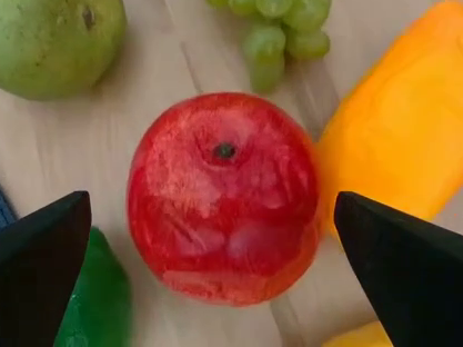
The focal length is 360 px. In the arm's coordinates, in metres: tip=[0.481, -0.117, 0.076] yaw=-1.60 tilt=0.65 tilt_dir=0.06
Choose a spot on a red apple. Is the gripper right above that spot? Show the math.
Red apple: at (221, 187)
Spot straight below the gripper: (214, 214)
Gap right in the picture: about 0.003 m
Gap up in the picture: about 0.008 m
Picture right, in the arm's axes = (cos(yaw), sin(yaw)) = (cos(-1.60), sin(-1.60)) = (-0.029, -1.000)
Picture up, in the arm's axes = (-sin(yaw), cos(yaw)) = (1.000, -0.029)
Move = gap right * picture right + gap up * picture up = 0.003 * (-0.029, -1.000) + 0.008 * (1.000, -0.029) = (0.008, -0.003) m
Target = tip + move = (0.481, -0.117) + (0.008, -0.003) = (0.489, -0.120) m
Length of the move = sqrt(0.008^2 + (-0.003)^2) = 0.009 m
Lined up (within 0.02 m)? 0.009 < 0.02, so yes
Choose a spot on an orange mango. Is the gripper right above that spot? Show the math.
Orange mango: at (414, 124)
Spot straight below the gripper: (214, 214)
Gap right in the picture: about 0.076 m
Gap up in the picture: about 0.034 m
Picture right, in the arm's axes = (cos(yaw), sin(yaw)) = (cos(-1.60), sin(-1.60)) = (-0.029, -1.000)
Picture up, in the arm's axes = (-sin(yaw), cos(yaw)) = (1.000, -0.029)
Move = gap right * picture right + gap up * picture up = 0.076 * (-0.029, -1.000) + 0.034 * (1.000, -0.029) = (0.032, -0.077) m
Target = tip + move = (0.481, -0.117) + (0.032, -0.077) = (0.513, -0.194) m
Length of the move = sqrt(0.032^2 + (-0.077)^2) = 0.083 m
Lined up (within 0.02 m)? 0.083 >= 0.02, so no
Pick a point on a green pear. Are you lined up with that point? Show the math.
Green pear: at (41, 19)
Spot straight below the gripper: (214, 214)
Gap right in the picture: about -0.066 m
Gap up in the picture: about 0.079 m
Picture right, in the arm's axes = (cos(yaw), sin(yaw)) = (cos(-1.60), sin(-1.60)) = (-0.029, -1.000)
Picture up, in the arm's axes = (-sin(yaw), cos(yaw)) = (1.000, -0.029)
Move = gap right * picture right + gap up * picture up = -0.066 * (-0.029, -1.000) + 0.079 * (1.000, -0.029) = (0.081, 0.064) m
Target = tip + move = (0.481, -0.117) + (0.081, 0.064) = (0.562, -0.053) m
Length of the move = sqrt(0.081^2 + 0.064^2) = 0.103 m
Lined up (within 0.02 m)? 0.103 >= 0.02, so no
